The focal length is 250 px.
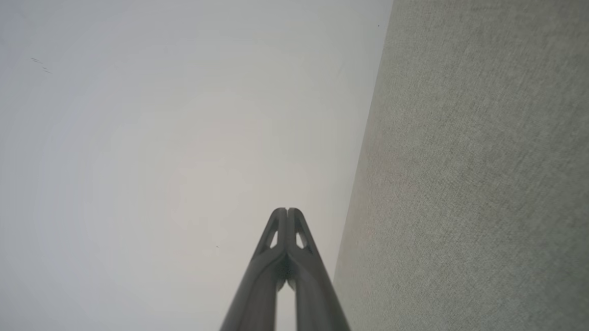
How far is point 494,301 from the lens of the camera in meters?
0.141

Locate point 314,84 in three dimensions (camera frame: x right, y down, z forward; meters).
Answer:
(0.039, -0.160, 0.508)

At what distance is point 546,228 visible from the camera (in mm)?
115

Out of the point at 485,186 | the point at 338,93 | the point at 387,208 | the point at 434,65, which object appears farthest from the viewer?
the point at 338,93

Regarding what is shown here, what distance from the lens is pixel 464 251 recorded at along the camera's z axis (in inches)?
6.46

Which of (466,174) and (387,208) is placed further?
(387,208)

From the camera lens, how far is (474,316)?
0.508ft

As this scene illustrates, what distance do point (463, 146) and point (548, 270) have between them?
8.1cm

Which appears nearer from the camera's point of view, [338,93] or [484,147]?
[484,147]

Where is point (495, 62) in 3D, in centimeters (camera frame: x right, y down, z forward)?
(11.4, -5.8, 14.5)

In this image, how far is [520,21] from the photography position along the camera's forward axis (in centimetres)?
13.0

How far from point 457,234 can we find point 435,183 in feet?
0.134

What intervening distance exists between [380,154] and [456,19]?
153 millimetres

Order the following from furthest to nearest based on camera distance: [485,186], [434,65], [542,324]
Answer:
1. [434,65]
2. [485,186]
3. [542,324]

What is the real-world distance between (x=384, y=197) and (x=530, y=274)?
162mm

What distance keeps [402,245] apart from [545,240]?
132mm

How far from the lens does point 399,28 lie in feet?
0.893

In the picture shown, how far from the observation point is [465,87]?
16.7 cm

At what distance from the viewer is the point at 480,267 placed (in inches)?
5.97

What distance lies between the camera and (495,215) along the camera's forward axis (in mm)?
143

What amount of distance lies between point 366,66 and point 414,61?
0.307 metres

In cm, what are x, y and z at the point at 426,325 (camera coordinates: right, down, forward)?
(10.6, 12.9, 20.1)
